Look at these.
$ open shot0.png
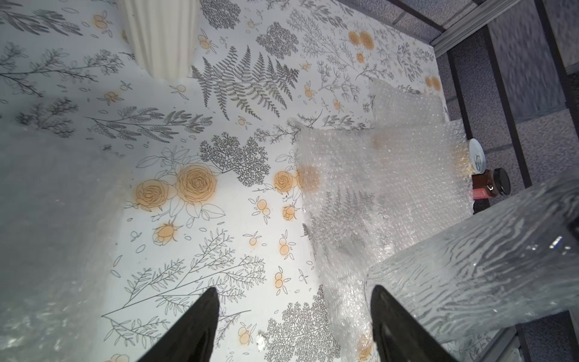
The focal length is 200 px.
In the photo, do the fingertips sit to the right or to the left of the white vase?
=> right
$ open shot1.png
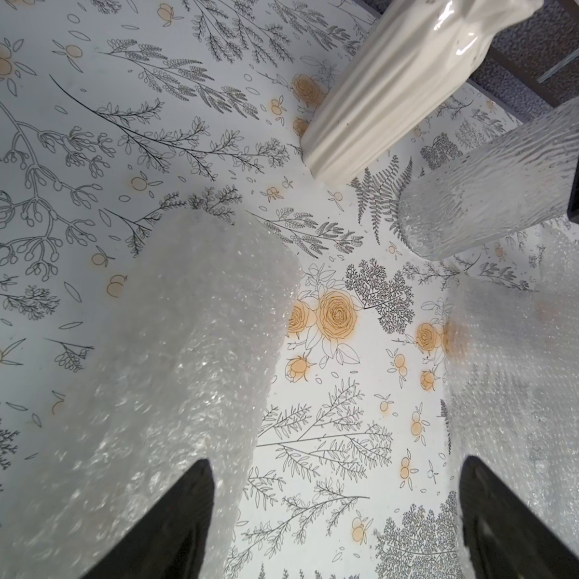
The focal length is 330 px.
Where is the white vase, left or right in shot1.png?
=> right
